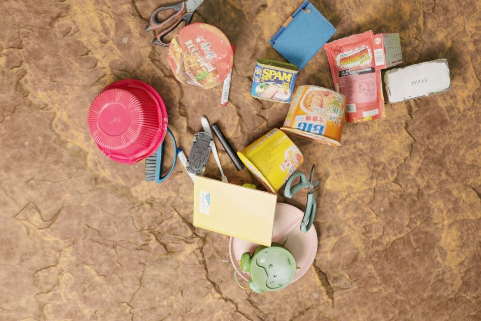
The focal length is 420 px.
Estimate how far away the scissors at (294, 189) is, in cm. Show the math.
Opposite edges: (293, 173), (312, 225)
Real size across the view: about 13.4 cm
Size in pixels = sqrt((312 - 293)^2 + (225 - 173)^2) = 55 px
Distance = focal length * real size / size in pixels = 420 * 13.4 / 55 = 102.3 cm
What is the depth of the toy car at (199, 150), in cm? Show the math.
Opposite edges: (205, 132), (194, 174)
Real size across the view: about 10.5 cm
Size in pixels = sqrt((205 - 194)^2 + (174 - 132)^2) = 43 px
Distance = focal length * real size / size in pixels = 420 * 10.5 / 43 = 102.6 cm
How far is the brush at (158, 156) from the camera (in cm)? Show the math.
Opposite edges: (175, 140), (146, 181)
Real size across the view: about 11.8 cm
Size in pixels = sqrt((175 - 146)^2 + (181 - 140)^2) = 50 px
Distance = focal length * real size / size in pixels = 420 * 11.8 / 50 = 99.1 cm
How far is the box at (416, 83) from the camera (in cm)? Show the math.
Opposite edges: (382, 87), (449, 74)
Real size across the view: about 17.1 cm
Size in pixels = sqrt((449 - 382)^2 + (87 - 74)^2) = 68 px
Distance = focal length * real size / size in pixels = 420 * 17.1 / 68 = 105.6 cm
